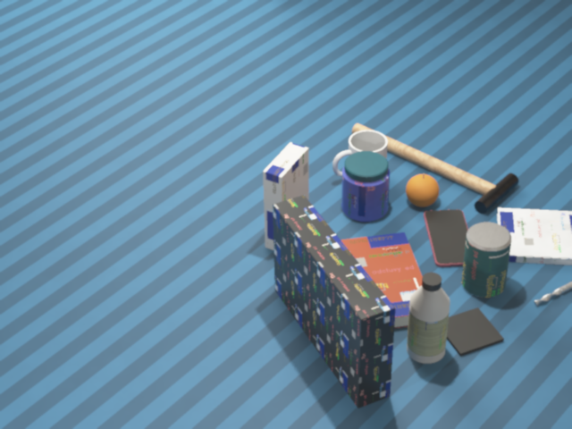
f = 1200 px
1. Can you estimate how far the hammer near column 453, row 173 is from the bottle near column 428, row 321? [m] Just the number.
0.48
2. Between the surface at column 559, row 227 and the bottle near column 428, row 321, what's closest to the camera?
bottle near column 428, row 321
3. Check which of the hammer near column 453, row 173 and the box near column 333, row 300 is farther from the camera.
hammer
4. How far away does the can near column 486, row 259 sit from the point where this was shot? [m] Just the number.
1.95
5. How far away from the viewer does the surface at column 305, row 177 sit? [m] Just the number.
2.09
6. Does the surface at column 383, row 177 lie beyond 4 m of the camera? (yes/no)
No
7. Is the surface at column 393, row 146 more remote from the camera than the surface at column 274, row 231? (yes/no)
Yes
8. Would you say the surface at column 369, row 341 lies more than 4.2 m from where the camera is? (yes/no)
No
